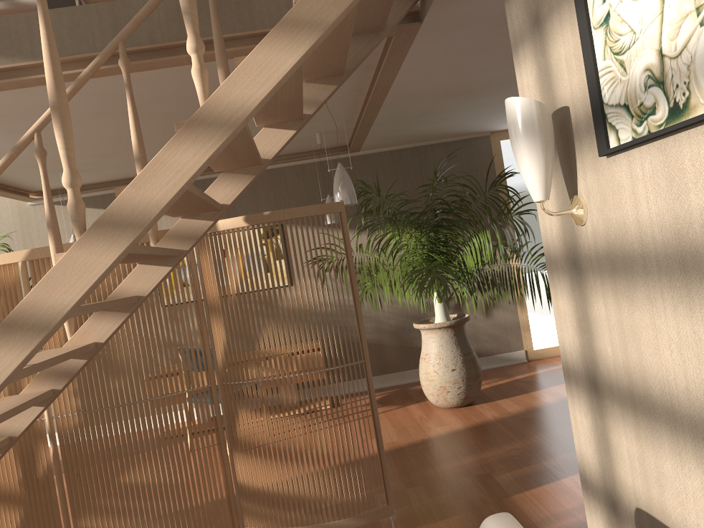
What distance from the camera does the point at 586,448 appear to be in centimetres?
187

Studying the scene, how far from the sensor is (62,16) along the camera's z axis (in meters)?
2.88

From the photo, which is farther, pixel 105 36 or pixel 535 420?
pixel 535 420

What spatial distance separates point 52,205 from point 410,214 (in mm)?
3243

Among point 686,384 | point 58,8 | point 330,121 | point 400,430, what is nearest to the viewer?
point 686,384

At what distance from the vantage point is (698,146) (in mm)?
1140

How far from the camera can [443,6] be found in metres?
2.82

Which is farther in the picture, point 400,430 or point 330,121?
point 330,121

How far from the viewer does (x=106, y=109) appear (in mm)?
3797

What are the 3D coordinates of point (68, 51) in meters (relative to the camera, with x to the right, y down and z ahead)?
(-1.29, -0.97, 2.88)

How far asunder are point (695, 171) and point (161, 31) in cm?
247

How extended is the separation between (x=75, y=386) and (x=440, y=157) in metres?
4.54

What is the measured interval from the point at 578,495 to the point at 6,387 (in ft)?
9.21

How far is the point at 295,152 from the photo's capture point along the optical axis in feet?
20.7

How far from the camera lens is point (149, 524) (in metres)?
2.95

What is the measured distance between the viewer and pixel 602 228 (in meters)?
1.55

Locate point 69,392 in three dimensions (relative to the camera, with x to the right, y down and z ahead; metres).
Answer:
(-1.30, 0.59, 2.91)

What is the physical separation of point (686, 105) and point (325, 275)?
204 centimetres

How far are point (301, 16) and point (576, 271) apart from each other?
1086mm

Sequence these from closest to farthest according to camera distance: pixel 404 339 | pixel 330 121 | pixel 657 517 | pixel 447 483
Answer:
pixel 657 517, pixel 447 483, pixel 330 121, pixel 404 339

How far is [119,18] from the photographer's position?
290 cm

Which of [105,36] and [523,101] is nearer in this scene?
[523,101]

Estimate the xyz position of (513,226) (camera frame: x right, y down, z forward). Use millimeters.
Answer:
(1203, -283, 4740)
